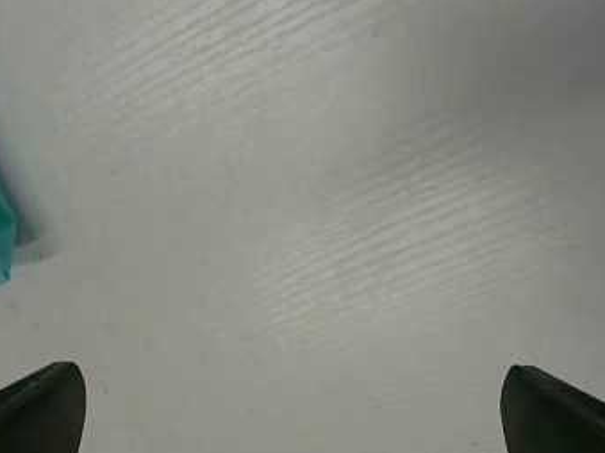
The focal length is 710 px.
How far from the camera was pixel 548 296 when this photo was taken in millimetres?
240

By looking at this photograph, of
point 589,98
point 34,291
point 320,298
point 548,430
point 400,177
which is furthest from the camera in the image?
point 34,291

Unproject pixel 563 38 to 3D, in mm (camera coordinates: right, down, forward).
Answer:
(75, -54, 208)

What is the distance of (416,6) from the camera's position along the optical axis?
0.21m

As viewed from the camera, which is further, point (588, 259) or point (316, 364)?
point (316, 364)

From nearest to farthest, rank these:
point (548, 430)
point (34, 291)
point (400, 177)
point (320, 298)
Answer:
point (548, 430) < point (400, 177) < point (320, 298) < point (34, 291)

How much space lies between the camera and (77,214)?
27.9 centimetres

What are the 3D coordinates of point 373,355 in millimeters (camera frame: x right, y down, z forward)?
(27, 50, 268)

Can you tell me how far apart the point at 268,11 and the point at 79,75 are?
0.249 ft

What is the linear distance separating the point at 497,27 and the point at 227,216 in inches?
4.44

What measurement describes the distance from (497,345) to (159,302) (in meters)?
0.13

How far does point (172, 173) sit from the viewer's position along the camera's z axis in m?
0.26

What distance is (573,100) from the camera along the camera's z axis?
0.700 feet

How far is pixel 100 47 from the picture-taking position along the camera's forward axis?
0.25m

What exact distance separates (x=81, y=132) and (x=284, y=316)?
104 millimetres

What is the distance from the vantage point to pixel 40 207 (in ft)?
0.93

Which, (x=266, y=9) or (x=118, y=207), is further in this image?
(x=118, y=207)

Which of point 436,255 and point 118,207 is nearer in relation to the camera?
point 436,255

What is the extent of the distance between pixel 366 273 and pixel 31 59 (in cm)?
14.5

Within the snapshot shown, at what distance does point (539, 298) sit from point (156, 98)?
5.92 inches

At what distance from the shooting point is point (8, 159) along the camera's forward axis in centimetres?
27.8

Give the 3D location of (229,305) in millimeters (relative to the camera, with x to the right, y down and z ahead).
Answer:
(-29, 32, 277)

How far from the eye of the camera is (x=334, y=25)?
224 millimetres
